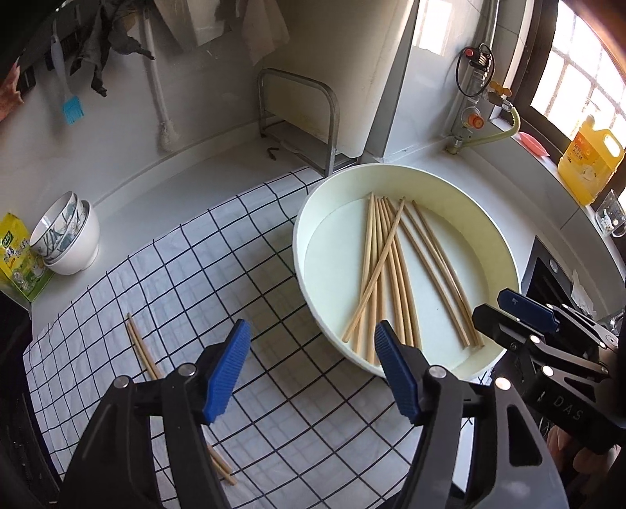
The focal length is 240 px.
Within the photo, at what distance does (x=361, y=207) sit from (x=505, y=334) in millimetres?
264

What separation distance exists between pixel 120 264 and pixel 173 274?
9.2 centimetres

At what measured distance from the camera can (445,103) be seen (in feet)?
1.221

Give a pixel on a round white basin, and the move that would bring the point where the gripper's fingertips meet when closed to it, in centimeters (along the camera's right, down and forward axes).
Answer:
(448, 187), offset (20.1, -14.6, 17.1)

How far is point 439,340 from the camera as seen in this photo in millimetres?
235

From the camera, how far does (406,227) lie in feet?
1.017

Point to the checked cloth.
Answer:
(188, 274)

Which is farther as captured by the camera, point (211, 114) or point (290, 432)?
point (211, 114)

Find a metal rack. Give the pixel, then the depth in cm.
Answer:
(333, 124), 29.6 cm

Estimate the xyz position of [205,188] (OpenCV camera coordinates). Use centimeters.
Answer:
(-18.8, -13.0, 38.0)

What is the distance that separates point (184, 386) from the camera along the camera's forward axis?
2.50 inches

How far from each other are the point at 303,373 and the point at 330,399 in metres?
0.041

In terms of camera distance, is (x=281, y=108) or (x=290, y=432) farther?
(x=281, y=108)

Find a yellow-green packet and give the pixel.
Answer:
(18, 259)

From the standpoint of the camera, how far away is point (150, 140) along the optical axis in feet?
1.046

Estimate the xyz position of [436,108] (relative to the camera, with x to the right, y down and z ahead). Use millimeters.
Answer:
(253, -314, 366)

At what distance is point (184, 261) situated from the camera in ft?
0.969

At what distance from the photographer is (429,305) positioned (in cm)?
25.7

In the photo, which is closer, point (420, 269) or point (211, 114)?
point (420, 269)

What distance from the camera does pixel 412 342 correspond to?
0.753 feet

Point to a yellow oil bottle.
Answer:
[589, 157]

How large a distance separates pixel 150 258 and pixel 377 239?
1.020 feet
